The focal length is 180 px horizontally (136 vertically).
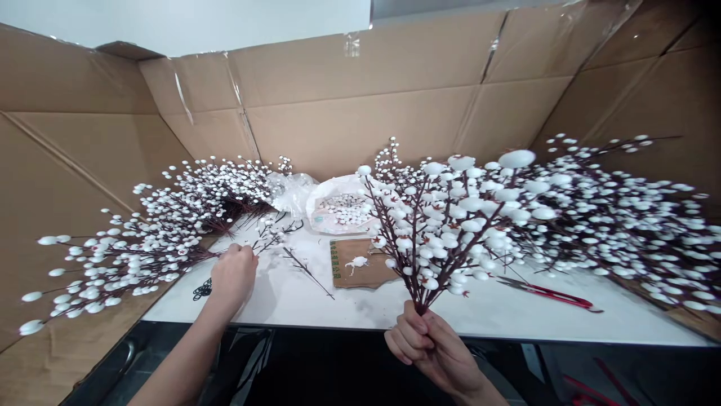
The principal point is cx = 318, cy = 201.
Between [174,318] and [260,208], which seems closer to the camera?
[174,318]

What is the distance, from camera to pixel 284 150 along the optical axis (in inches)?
26.45

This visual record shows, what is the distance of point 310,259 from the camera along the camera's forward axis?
1.346 ft

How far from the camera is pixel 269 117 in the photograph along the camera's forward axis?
0.599 meters

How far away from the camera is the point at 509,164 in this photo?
0.386 ft

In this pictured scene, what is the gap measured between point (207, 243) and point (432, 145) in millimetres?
825

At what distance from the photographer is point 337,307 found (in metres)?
0.301

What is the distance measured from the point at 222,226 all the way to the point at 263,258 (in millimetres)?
188

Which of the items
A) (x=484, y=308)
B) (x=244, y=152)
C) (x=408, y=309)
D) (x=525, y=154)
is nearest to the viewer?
(x=525, y=154)

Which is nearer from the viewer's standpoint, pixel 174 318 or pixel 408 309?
pixel 408 309

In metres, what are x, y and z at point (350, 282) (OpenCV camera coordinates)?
(0.063, 0.210, 0.343)

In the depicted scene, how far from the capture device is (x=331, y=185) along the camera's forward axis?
0.510 metres

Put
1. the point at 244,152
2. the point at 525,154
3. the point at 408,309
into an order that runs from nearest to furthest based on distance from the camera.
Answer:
the point at 525,154, the point at 408,309, the point at 244,152

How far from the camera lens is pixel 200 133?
647 millimetres

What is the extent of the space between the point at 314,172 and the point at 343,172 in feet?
0.383

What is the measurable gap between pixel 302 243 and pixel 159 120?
0.727 metres

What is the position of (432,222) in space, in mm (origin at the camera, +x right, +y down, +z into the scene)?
(122, 30, 187)

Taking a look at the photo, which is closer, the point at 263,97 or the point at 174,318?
the point at 174,318

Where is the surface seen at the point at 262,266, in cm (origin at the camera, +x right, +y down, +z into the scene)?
(-12.8, 19.9, 40.5)

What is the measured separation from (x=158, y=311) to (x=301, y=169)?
621 millimetres

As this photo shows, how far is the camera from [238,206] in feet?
2.088

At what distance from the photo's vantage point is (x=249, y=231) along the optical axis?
0.541 meters

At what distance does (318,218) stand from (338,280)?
23.2 centimetres
